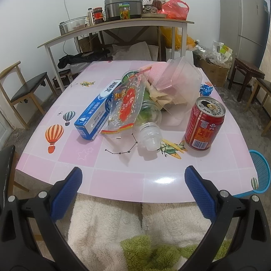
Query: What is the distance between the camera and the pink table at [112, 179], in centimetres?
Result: 21.7 cm
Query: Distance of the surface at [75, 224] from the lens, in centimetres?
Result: 18.4 cm
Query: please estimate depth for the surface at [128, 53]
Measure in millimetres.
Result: 1141 mm
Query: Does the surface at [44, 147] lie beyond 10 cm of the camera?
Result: yep
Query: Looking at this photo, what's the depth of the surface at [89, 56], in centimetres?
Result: 90.3 cm
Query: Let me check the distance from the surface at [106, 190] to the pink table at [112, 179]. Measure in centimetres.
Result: 2.3 cm
